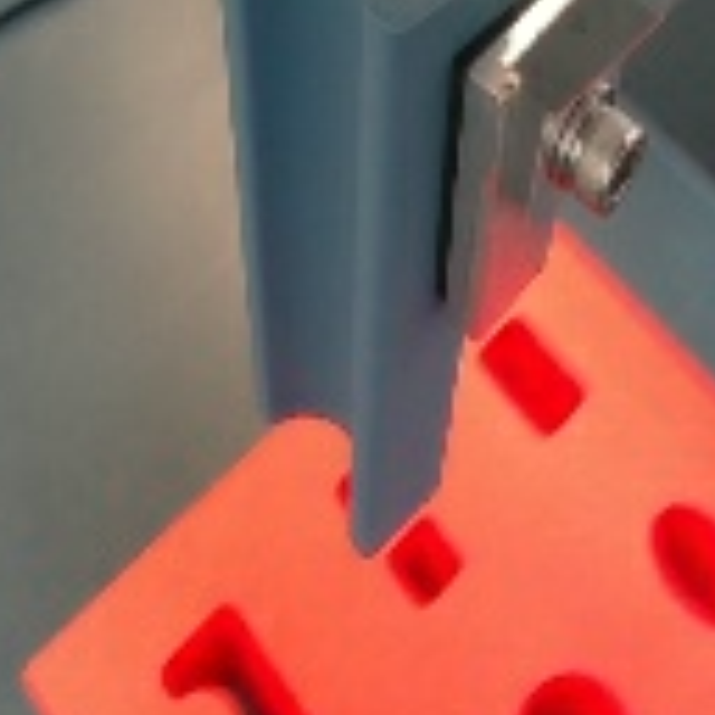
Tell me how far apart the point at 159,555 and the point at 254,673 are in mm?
41

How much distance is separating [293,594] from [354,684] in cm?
2.8

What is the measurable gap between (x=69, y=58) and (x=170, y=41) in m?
0.05

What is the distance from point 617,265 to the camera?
0.41 m

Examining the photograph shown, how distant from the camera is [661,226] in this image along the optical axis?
16.60 inches

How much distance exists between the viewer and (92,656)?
25.9cm

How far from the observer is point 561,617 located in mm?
277

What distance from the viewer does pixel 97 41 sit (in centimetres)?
44.3

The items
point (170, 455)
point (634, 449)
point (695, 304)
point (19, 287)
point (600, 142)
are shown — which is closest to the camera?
point (600, 142)

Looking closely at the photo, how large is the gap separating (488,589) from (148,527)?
133mm

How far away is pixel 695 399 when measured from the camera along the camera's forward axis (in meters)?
0.32

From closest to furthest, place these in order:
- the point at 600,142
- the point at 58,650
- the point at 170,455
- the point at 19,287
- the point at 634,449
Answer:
the point at 600,142
the point at 58,650
the point at 634,449
the point at 170,455
the point at 19,287

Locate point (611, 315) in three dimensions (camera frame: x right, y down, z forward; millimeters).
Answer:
(96, -12, 331)

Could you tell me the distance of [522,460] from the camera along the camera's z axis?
0.986 ft

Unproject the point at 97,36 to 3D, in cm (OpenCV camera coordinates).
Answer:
(-13.3, -12.4, 44.4)

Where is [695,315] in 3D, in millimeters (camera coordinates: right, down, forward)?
(154, -14, 399)

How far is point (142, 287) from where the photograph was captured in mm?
379

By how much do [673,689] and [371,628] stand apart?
9.4 centimetres

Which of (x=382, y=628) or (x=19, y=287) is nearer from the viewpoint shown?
(x=382, y=628)

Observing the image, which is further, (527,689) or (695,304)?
(695,304)

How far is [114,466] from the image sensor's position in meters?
0.34

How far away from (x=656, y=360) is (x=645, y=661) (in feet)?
0.29

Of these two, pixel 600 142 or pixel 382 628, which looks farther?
pixel 382 628
